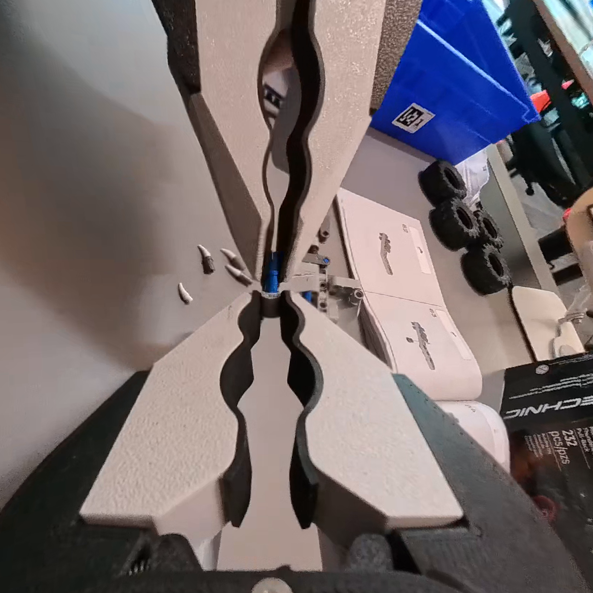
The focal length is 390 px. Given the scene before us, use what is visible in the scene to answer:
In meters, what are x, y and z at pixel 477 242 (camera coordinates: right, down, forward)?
(0.209, -0.058, 0.479)

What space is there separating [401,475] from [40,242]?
0.195 m

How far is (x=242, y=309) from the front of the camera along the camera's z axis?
0.118 meters

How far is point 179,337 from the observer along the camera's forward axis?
0.209 meters

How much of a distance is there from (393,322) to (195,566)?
27.7cm

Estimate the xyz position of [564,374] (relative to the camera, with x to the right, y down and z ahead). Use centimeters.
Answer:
(24.2, 7.5, 36.4)

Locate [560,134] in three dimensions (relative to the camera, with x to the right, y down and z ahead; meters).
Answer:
(1.335, -0.804, 2.176)

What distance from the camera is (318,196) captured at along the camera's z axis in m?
0.144

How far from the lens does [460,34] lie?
1.933 ft

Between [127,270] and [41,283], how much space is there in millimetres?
42

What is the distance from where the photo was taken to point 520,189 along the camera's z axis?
97.84 inches

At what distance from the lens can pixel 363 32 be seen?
13.8cm

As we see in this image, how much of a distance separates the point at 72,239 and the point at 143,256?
0.036 metres

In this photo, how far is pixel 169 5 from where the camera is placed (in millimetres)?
117

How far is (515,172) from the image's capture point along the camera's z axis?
7.478 ft

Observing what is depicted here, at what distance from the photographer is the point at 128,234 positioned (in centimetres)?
21.7
